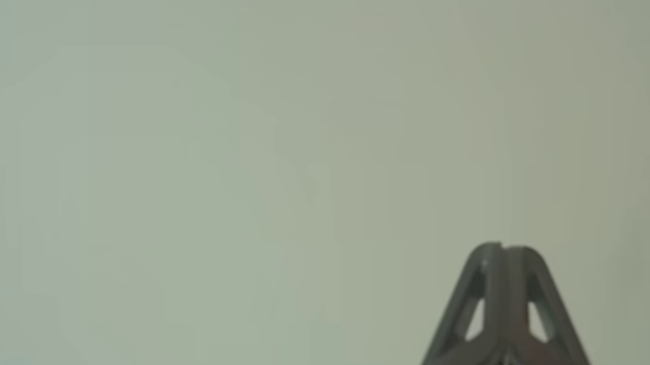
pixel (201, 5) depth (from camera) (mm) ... 627
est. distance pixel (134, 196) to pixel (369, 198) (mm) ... 242
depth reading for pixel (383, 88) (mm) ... 638
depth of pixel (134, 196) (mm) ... 722
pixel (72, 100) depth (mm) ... 681
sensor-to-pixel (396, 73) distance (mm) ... 630
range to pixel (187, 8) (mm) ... 629
